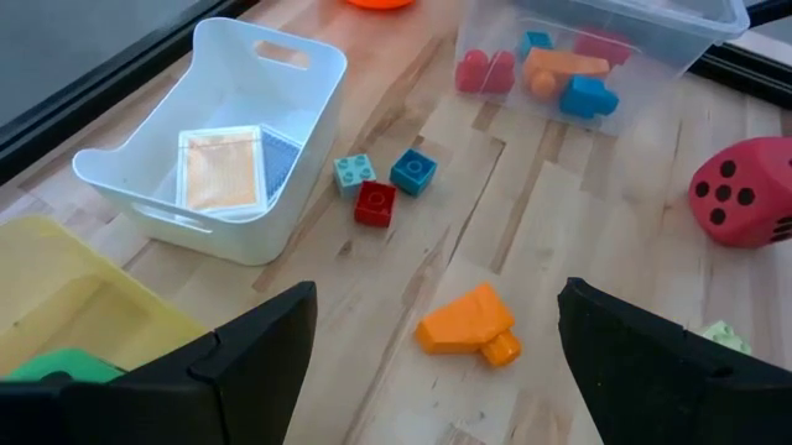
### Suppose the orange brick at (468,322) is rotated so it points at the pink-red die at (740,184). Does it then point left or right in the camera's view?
right

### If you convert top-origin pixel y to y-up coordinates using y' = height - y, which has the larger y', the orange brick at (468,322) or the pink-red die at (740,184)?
the pink-red die

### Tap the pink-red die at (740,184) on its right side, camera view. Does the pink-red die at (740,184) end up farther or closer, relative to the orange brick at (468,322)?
closer

